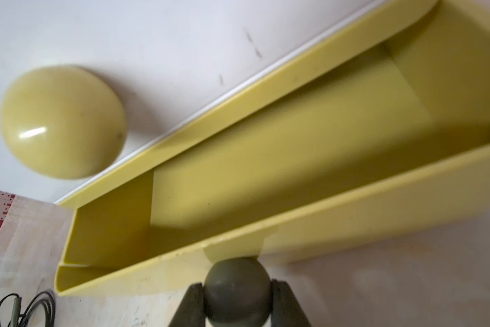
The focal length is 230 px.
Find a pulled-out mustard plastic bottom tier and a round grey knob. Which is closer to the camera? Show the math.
Pulled-out mustard plastic bottom tier: at (409, 109), depth ≈ 11.1 cm
Round grey knob: at (237, 282), depth ≈ 8.7 cm
Comparison: 8.7 < 11.1
Answer: round grey knob
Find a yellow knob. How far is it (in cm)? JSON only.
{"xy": [62, 112], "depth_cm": 5.7}
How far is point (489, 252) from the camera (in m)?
0.083
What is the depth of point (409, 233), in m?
0.096
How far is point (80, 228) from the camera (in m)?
0.142
